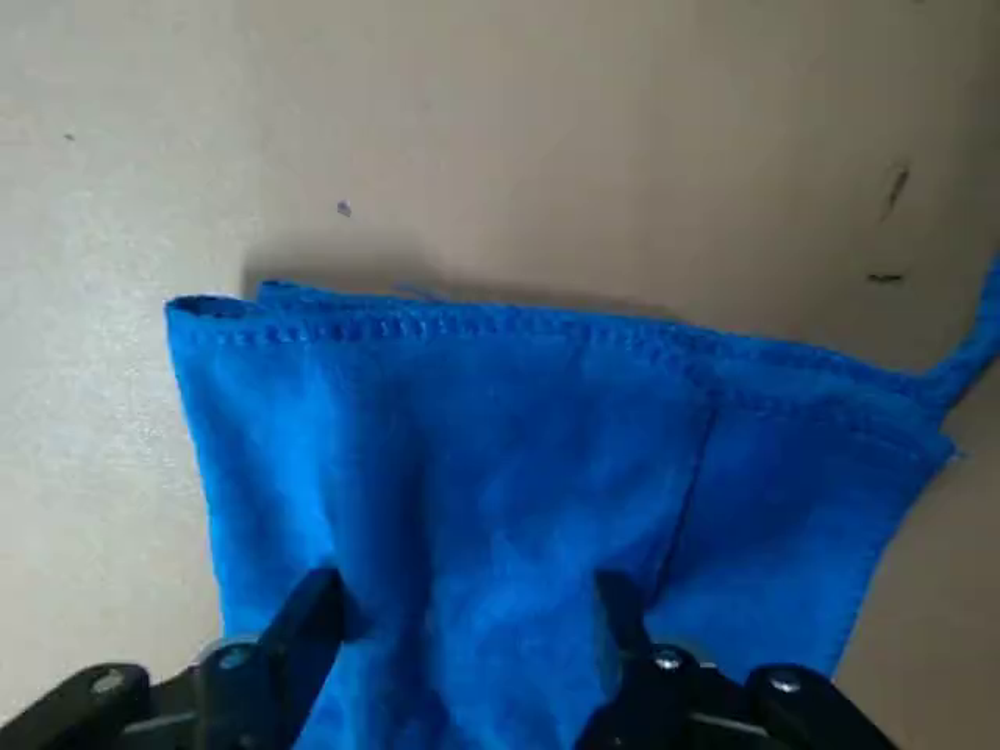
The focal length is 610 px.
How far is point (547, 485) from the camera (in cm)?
14.3
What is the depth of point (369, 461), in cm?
13.1
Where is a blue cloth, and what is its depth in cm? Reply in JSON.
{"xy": [474, 457], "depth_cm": 14.0}
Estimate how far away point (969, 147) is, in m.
0.125
